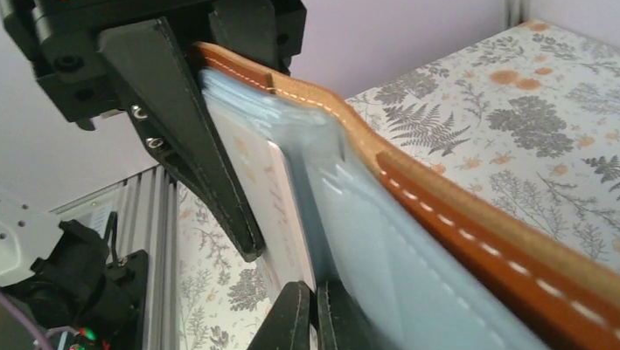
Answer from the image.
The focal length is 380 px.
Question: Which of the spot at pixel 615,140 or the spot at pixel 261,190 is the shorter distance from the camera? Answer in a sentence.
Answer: Checking the spot at pixel 615,140 against the spot at pixel 261,190, the one with less depth is the spot at pixel 261,190.

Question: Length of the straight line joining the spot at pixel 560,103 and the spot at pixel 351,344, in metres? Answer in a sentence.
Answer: Going straight from the spot at pixel 560,103 to the spot at pixel 351,344 covers 0.568 m.

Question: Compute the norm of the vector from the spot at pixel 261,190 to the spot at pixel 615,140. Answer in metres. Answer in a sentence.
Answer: The segment joining the spot at pixel 261,190 and the spot at pixel 615,140 has a length of 0.501 m.

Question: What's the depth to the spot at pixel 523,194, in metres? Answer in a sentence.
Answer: In this image, the depth of the spot at pixel 523,194 is roughly 0.421 m.

